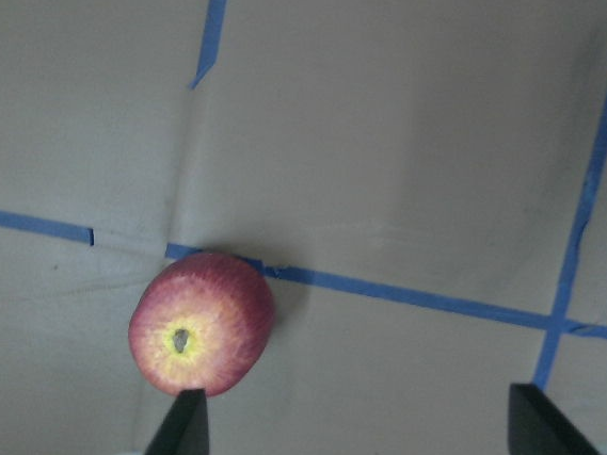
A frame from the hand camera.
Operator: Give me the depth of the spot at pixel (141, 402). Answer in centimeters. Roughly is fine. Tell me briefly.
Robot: The camera is 32 centimetres from the spot at pixel (141, 402).
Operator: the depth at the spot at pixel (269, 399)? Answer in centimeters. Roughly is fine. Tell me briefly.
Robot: Its depth is about 32 centimetres.
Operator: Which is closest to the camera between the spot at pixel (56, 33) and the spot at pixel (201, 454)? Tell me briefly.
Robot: The spot at pixel (201, 454), I think.
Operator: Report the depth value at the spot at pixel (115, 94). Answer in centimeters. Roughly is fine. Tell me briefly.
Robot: I'd say 29 centimetres.
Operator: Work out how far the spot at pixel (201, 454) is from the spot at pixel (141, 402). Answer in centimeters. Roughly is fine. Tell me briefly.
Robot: Somewhere around 21 centimetres.
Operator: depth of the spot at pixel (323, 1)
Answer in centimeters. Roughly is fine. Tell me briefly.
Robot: 28 centimetres from the camera.
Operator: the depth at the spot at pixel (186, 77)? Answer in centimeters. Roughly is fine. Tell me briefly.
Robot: 29 centimetres from the camera.
